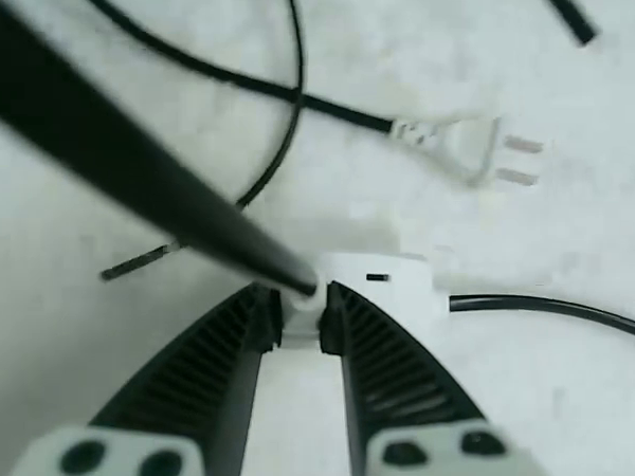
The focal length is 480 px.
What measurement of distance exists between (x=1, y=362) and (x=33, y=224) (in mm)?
41

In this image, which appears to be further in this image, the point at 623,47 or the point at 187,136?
the point at 623,47

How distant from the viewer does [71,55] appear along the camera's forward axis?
160 millimetres

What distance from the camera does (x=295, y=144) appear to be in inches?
6.45

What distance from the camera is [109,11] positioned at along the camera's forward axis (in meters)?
0.16

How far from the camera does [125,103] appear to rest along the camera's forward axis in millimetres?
159

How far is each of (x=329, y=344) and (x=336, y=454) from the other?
0.147ft

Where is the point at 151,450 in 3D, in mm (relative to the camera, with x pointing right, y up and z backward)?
(-25, -32, -73)

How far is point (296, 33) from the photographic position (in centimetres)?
17.0

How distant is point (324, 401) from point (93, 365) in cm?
7.0

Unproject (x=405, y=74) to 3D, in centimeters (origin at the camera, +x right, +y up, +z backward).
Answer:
(3.2, 6.0, -17.4)

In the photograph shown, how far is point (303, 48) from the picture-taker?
0.17 meters

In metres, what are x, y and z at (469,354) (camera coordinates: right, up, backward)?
(0.050, -0.039, -0.158)

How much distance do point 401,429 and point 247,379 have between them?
38 millimetres

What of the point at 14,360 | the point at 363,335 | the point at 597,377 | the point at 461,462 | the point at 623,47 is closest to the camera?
the point at 461,462

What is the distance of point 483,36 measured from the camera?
7.10 inches

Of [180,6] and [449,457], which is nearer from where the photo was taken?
[449,457]

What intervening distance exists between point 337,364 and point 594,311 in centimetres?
9.1

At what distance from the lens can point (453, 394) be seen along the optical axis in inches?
3.53

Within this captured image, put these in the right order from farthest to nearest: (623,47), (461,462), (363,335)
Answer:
1. (623,47)
2. (363,335)
3. (461,462)

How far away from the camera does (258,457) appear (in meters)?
0.14

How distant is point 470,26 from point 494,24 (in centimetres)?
1.0
